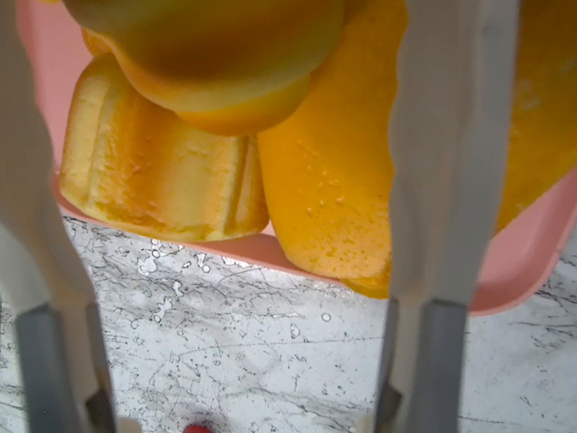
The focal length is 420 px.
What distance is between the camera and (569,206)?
0.187 metres

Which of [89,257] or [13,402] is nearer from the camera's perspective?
[89,257]

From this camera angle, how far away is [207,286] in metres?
0.256

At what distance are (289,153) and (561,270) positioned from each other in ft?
0.510

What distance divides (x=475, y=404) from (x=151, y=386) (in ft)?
0.696

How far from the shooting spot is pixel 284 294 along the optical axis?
0.813 feet

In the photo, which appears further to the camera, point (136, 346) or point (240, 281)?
point (136, 346)

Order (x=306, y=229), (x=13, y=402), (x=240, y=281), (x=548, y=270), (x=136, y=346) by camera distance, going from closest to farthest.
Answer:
(x=306, y=229), (x=548, y=270), (x=240, y=281), (x=136, y=346), (x=13, y=402)

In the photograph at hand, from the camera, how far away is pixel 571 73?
0.126m

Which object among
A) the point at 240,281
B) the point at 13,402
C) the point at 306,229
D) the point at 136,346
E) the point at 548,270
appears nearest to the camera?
the point at 306,229

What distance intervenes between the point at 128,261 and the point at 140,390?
0.106 meters

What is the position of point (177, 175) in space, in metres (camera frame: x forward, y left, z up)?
(0.132, 0.036, 0.012)

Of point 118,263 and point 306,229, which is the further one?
point 118,263

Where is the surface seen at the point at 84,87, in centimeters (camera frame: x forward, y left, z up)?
(13.5, 6.9, 4.0)

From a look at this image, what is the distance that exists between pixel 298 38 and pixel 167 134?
0.180ft

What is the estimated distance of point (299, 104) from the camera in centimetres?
11.7

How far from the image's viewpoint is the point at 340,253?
0.457 ft

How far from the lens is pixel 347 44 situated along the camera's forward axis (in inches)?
4.52

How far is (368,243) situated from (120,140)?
8.4 centimetres

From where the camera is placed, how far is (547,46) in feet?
0.410

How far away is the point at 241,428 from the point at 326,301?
12.4cm

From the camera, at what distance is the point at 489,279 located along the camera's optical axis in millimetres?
216

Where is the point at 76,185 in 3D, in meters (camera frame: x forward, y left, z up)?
(0.141, 0.074, 0.010)
